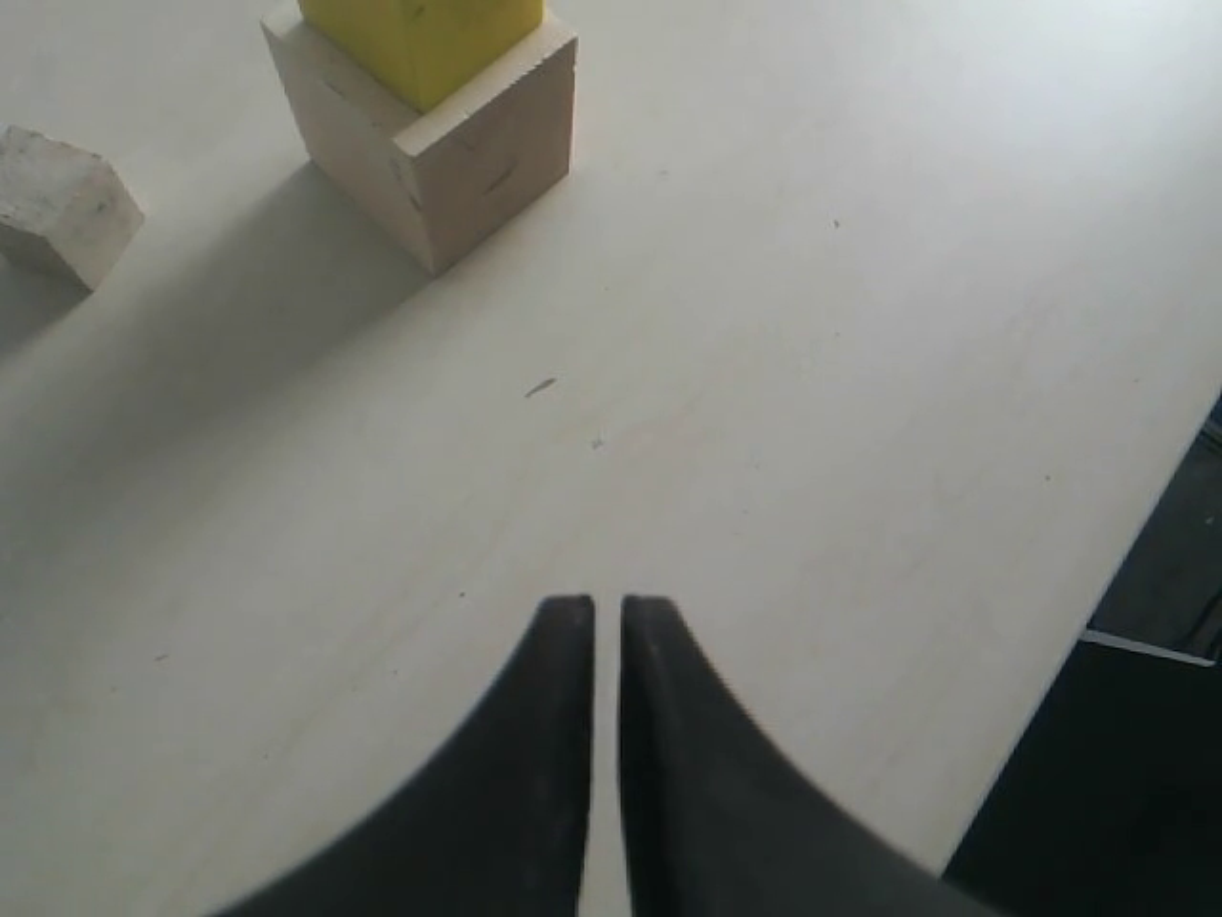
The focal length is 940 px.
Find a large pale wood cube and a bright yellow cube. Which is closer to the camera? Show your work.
Large pale wood cube: at (443, 176), depth ≈ 33.4 cm
Bright yellow cube: at (422, 46), depth ≈ 29.4 cm
Depths: 29.4 < 33.4
Closer: bright yellow cube
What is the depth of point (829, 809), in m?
0.073
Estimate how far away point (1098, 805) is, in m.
0.467
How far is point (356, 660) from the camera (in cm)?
32.9
